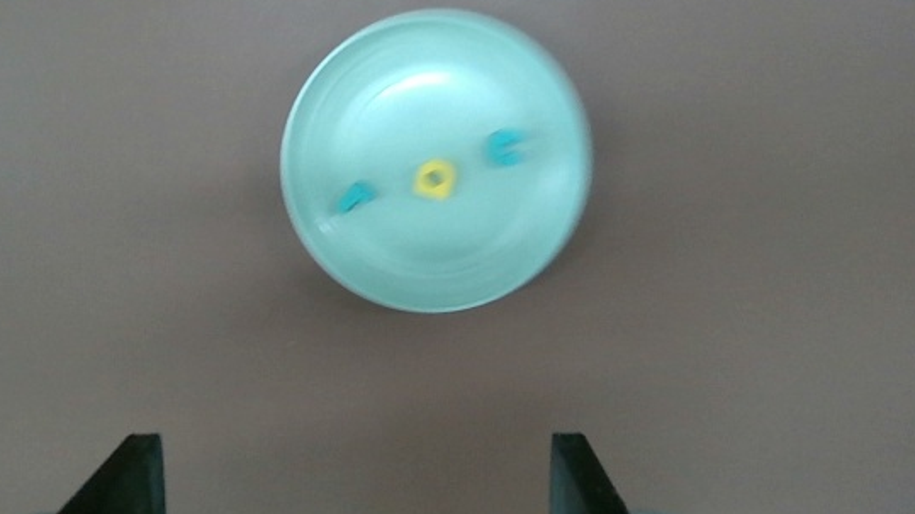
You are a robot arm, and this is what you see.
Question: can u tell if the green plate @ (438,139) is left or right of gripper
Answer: Right

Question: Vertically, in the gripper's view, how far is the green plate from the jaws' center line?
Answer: 7.7 cm up

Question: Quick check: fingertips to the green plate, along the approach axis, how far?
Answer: 28.6 cm

